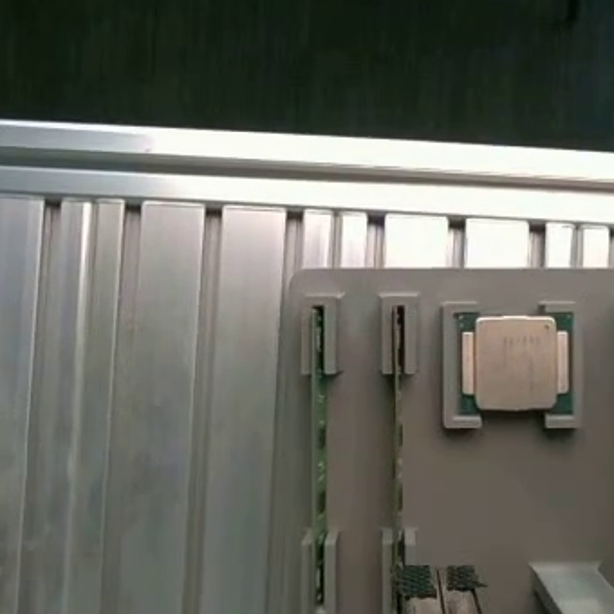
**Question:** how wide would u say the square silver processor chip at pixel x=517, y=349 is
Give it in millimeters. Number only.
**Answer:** 40

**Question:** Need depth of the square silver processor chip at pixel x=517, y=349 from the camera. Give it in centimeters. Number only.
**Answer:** 32.8

